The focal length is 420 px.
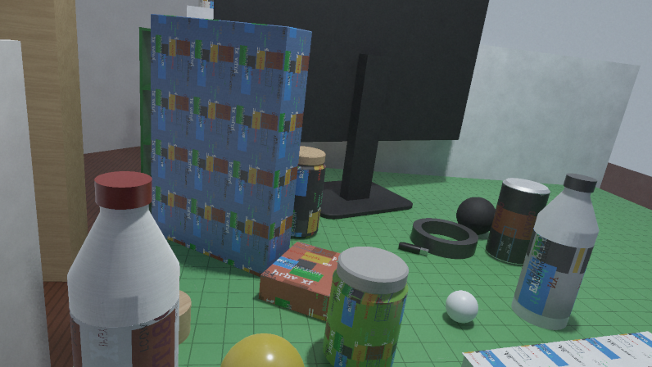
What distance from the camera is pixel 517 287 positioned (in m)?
0.517

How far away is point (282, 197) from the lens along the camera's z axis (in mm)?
504

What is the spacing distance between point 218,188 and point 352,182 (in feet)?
1.095

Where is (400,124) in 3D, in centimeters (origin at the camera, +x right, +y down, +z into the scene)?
(15.2, -12.0, 85.3)

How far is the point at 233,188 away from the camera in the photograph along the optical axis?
508mm

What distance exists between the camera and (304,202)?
0.616 meters

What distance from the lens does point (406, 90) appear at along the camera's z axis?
832 mm

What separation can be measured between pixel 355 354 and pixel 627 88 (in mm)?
1155

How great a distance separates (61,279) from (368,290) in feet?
5.067

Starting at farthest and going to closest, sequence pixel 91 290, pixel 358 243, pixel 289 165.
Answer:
1. pixel 358 243
2. pixel 289 165
3. pixel 91 290

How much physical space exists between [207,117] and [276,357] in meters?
0.308

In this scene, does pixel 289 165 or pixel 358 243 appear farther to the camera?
pixel 358 243

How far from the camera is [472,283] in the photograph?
1.881 ft

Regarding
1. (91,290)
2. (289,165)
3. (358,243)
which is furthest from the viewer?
(358,243)

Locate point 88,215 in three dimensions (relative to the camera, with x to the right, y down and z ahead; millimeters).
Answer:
(-1181, 160, 2054)

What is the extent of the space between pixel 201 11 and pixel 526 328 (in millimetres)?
840

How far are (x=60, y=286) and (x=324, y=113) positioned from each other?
130.0 centimetres

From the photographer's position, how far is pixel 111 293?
8.91 inches

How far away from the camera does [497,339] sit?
459 mm

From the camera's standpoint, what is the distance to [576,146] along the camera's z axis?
3.785ft

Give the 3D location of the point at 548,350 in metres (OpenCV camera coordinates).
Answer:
(0.218, 0.164, 0.415)

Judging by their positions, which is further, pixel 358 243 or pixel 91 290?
pixel 358 243
